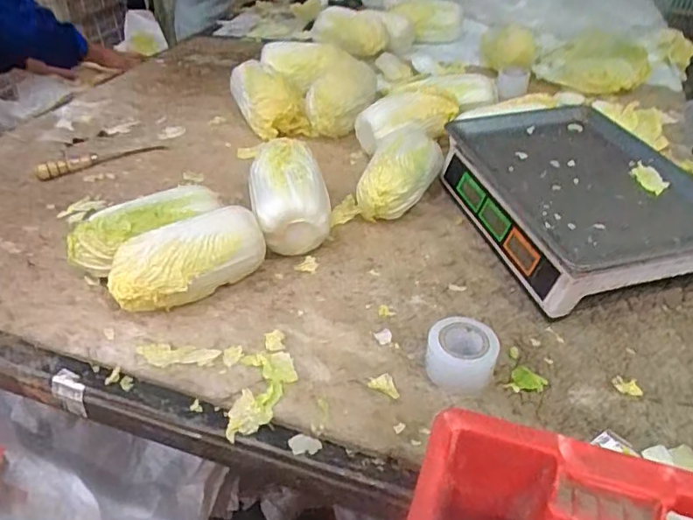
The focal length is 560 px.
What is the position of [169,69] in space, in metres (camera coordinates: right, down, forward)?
(-0.339, -0.364, 1.065)

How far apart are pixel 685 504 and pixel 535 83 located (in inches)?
37.29

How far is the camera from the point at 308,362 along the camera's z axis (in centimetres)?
58.7

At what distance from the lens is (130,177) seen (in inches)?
34.44

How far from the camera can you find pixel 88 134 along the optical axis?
999mm

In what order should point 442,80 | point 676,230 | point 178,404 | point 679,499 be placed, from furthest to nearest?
point 442,80 → point 676,230 → point 178,404 → point 679,499

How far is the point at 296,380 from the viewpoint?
56.8 centimetres

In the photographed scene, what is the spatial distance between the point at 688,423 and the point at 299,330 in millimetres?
396

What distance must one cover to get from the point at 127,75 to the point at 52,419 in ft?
2.343

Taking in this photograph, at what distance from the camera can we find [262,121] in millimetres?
930

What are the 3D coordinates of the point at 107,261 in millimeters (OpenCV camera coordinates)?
(-281, 2, 653)

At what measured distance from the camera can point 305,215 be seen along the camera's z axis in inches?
27.32

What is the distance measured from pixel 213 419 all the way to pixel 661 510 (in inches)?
15.27

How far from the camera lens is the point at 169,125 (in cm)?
102.1

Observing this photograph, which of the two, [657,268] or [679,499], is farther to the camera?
[657,268]

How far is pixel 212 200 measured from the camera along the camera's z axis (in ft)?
2.359

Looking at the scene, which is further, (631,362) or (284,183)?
(284,183)

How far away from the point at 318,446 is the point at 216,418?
0.355ft

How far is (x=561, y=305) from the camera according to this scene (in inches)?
24.20

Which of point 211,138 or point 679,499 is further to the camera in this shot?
point 211,138

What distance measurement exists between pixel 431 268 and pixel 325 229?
0.145m

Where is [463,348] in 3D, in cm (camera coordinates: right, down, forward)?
(11.7, 8.9, 55.7)

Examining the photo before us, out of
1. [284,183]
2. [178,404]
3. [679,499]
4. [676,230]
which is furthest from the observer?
[284,183]
